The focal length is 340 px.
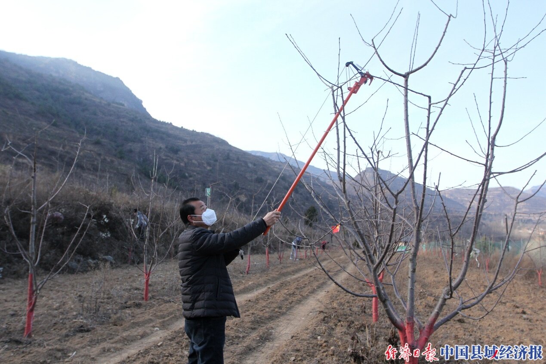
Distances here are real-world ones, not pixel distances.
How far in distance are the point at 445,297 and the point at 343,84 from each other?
65.6 inches

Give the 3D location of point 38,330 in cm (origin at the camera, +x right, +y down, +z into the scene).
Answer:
(-359, 228, 527)

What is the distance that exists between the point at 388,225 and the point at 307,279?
23.3 ft

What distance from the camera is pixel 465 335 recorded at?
21.5ft

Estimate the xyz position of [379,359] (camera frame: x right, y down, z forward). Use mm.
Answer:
(1213, 2022, 3906)

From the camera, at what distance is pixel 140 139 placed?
43.7 meters

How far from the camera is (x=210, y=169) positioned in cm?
4347

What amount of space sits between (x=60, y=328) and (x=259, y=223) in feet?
15.5

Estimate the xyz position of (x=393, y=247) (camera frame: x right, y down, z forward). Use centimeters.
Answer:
(142, 77, 405)

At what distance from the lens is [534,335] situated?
25.7 ft

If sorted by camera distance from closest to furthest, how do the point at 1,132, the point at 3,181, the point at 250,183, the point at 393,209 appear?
the point at 393,209, the point at 3,181, the point at 1,132, the point at 250,183

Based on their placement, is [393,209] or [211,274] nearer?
[393,209]

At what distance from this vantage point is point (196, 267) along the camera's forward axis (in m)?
2.68

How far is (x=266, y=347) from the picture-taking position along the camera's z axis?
5.11 meters

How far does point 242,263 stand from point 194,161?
30.9 metres

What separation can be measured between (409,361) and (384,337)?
2.10m

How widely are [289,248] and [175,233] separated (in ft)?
62.9

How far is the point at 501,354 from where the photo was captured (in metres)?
3.37

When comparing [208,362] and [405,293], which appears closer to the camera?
[208,362]

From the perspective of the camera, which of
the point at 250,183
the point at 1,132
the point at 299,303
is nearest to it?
the point at 299,303

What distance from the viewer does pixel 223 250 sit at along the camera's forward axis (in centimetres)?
261

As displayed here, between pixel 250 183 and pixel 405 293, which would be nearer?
pixel 405 293

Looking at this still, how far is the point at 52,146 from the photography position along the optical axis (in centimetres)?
2739
